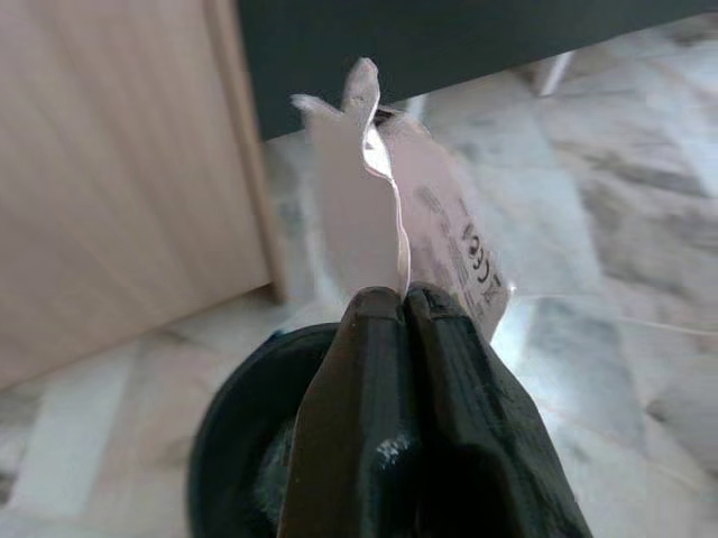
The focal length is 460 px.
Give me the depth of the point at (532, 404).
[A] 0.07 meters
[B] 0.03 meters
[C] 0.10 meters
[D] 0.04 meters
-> A
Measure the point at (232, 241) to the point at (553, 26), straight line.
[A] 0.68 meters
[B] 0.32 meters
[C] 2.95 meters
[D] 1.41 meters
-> A
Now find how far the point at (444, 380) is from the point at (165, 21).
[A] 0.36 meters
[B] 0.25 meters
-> A
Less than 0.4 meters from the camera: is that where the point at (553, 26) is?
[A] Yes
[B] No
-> B
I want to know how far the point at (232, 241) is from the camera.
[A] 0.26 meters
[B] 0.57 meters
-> B
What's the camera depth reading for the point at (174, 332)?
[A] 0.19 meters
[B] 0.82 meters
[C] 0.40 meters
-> B
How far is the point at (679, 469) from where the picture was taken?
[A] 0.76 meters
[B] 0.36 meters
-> A
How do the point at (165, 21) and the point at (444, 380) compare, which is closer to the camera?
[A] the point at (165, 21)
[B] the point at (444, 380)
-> B
